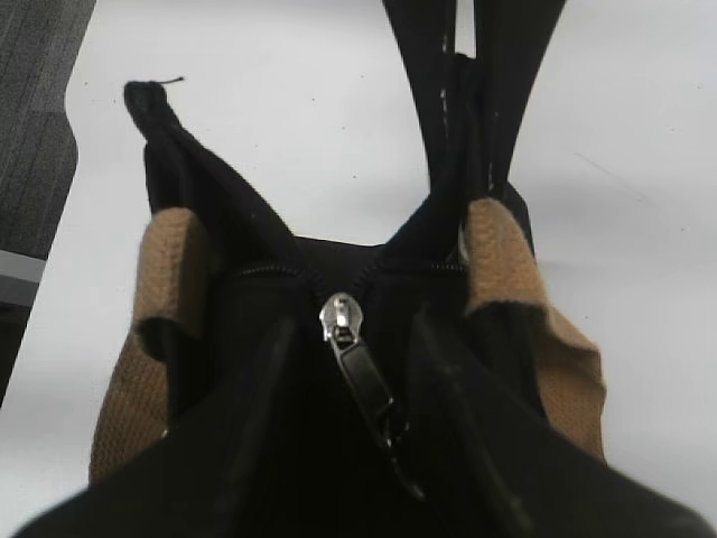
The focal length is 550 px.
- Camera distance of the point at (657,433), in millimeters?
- The point at (657,433) lies at roughly 297 mm from the camera.
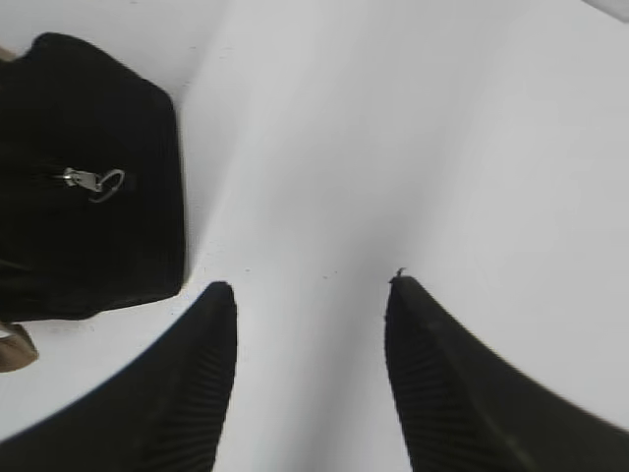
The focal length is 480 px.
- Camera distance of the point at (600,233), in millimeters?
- The point at (600,233) lies at roughly 446 mm from the camera.
